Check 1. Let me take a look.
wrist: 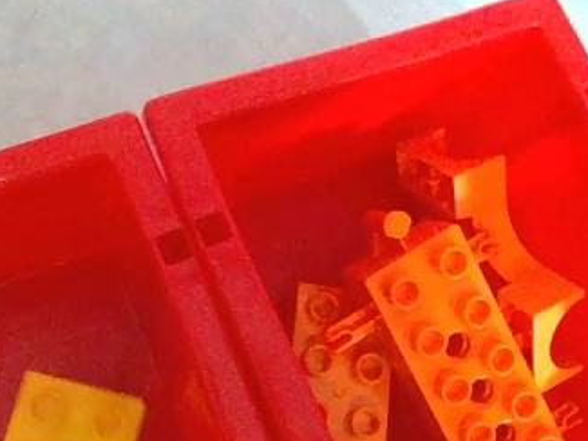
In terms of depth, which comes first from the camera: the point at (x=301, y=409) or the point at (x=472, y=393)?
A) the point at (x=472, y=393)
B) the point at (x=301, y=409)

B

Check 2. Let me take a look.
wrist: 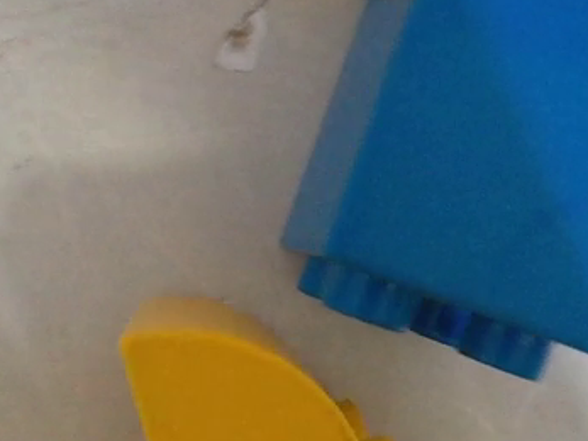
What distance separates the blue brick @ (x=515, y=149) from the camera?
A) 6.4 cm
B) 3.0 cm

A

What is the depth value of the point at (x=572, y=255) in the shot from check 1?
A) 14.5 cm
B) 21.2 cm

B

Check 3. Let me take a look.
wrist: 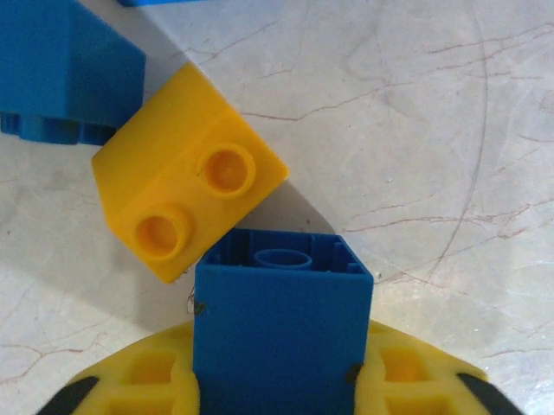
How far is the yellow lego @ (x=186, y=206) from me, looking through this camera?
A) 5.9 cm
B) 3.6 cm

A

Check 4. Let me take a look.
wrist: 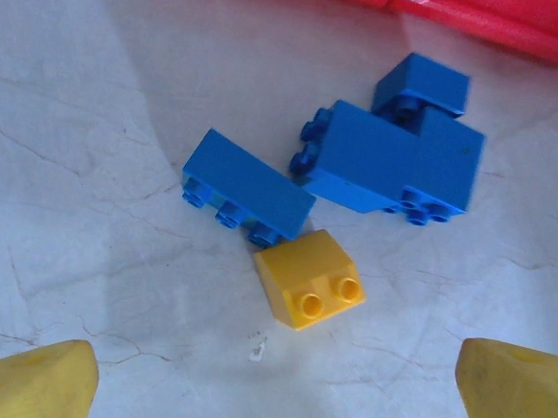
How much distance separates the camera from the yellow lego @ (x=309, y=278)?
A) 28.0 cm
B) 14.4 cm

B

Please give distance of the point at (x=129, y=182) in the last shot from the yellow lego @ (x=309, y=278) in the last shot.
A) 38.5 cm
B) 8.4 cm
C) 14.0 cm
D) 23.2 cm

B

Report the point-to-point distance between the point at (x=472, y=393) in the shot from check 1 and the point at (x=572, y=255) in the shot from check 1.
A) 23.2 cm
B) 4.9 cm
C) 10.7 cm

B

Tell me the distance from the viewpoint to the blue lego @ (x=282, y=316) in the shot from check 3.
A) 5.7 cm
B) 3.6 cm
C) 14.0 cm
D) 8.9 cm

A

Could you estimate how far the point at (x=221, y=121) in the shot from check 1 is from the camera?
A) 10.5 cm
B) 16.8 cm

B

